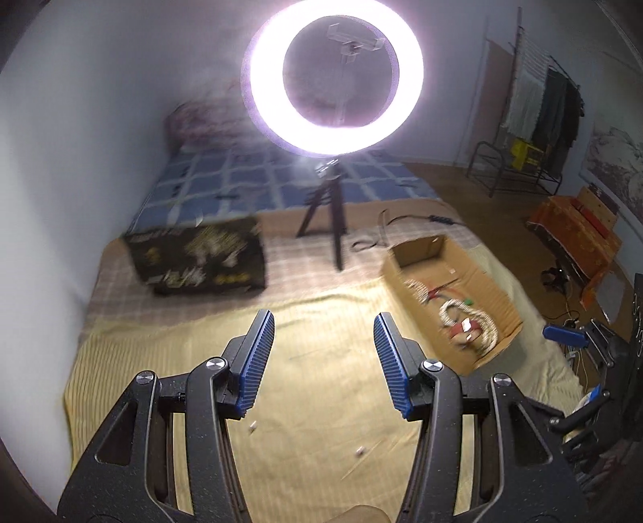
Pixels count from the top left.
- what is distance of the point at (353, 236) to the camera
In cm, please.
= 56
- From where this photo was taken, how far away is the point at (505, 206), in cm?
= 154
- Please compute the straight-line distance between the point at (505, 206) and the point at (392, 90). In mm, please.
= 1816
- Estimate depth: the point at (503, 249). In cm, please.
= 114
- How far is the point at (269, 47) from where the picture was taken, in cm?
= 22
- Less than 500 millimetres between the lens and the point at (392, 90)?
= yes
